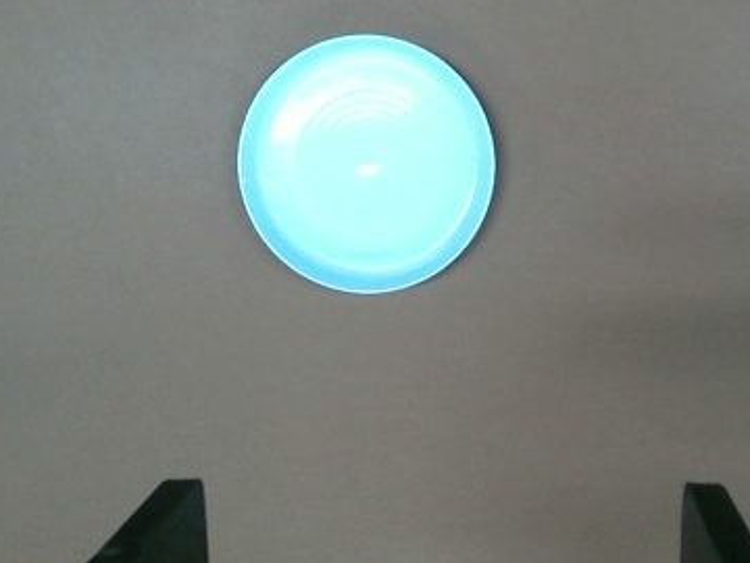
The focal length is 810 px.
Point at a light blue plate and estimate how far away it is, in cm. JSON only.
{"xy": [365, 151], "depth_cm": 59.1}
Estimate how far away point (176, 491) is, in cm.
14.8
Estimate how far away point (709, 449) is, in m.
0.61
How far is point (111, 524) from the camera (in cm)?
62.7
